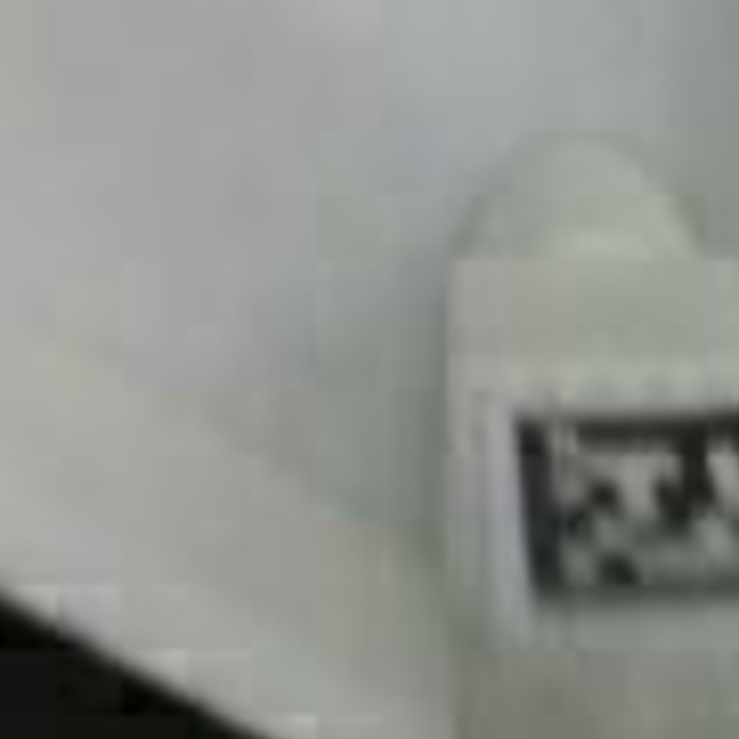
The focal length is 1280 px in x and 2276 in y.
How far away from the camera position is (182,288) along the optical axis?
156mm

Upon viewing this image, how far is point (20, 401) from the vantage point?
0.482 feet

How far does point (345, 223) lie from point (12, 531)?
0.04 metres

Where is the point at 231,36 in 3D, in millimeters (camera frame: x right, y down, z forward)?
(-15, -21, 150)

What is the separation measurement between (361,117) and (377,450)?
0.02m

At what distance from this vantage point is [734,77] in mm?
146

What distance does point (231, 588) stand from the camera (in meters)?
0.14

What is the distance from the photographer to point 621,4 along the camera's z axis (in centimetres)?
14.6

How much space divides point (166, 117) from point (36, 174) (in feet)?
0.05

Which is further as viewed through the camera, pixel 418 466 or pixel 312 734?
pixel 418 466

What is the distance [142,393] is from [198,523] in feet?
0.05

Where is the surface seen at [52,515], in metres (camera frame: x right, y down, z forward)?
(-0.031, 0.008, 0.137)

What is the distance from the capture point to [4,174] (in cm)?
15.4

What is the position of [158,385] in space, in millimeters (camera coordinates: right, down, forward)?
(-24, 1, 158)

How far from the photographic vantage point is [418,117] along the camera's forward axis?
5.91 inches

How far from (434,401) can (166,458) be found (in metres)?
0.03

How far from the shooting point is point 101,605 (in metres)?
0.14

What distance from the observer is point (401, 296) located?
0.15 metres

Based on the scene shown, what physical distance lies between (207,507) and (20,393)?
0.068ft
